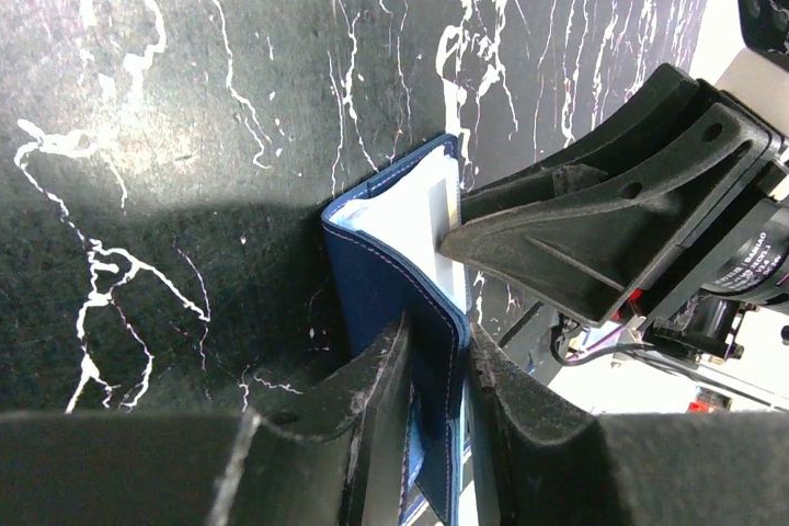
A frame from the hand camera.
fingertip plane to the blue card holder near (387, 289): 6 mm.
the blue card holder horizontal offset from tool tip: Left by 14 mm.
